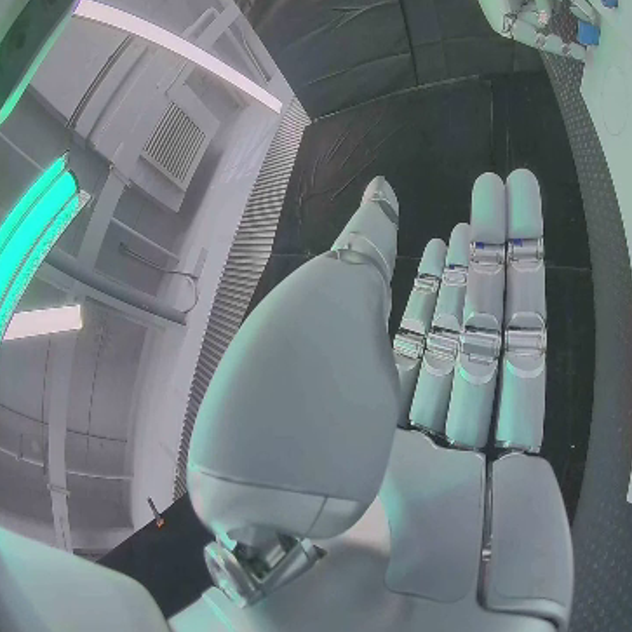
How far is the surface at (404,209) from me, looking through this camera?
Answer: 76.8 cm
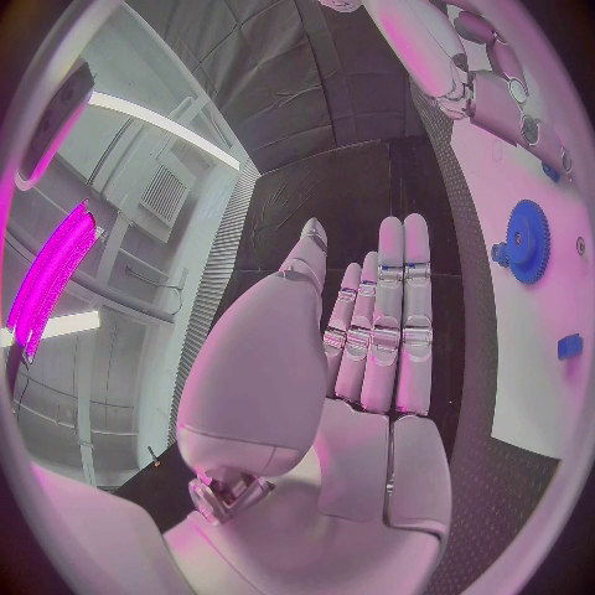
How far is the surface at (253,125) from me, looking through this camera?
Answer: 94.4 cm
